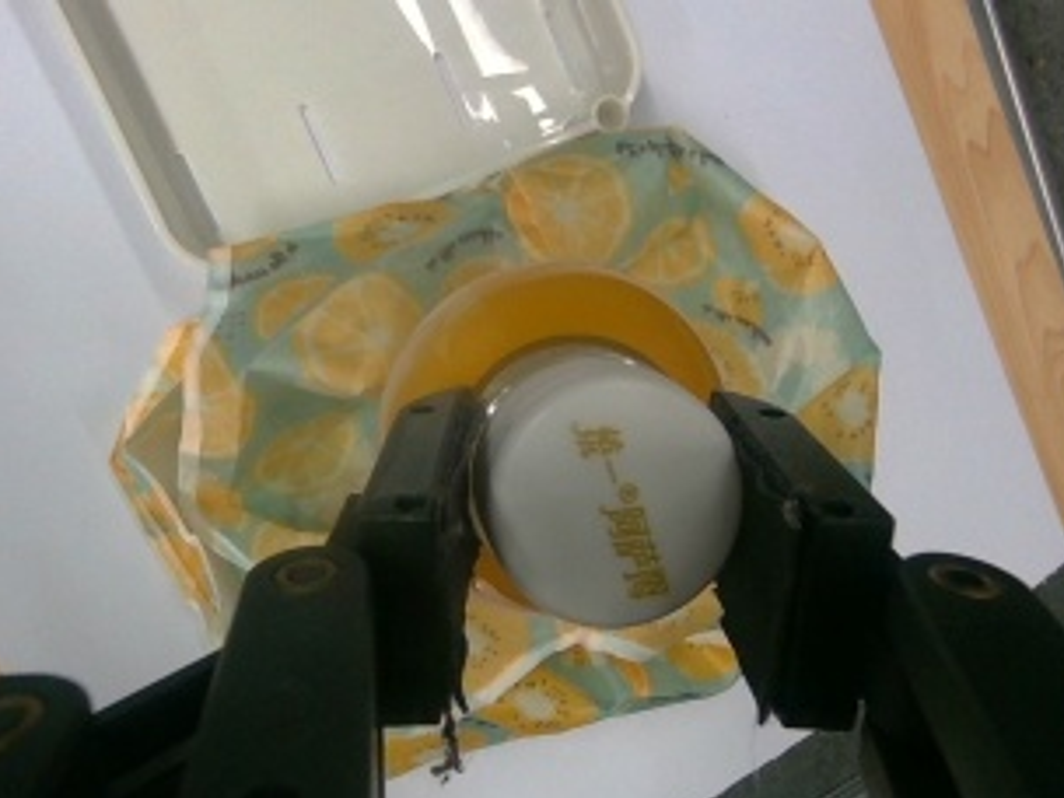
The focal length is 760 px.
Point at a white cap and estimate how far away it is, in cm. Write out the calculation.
Pixel: (610, 477)
Edges: (477, 486), (740, 486)
Size in the image = 740 - 477 = 263 px
Physical size ≈ 3.2 cm
Distance from the camera = focal length × physical size / size in the image = 760 × 3.2 / 263 = 9.2 cm
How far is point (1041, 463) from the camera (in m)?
0.44
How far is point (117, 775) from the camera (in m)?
0.06
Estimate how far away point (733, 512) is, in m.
0.09
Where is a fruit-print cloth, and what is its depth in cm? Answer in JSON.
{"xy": [243, 456], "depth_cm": 28.9}
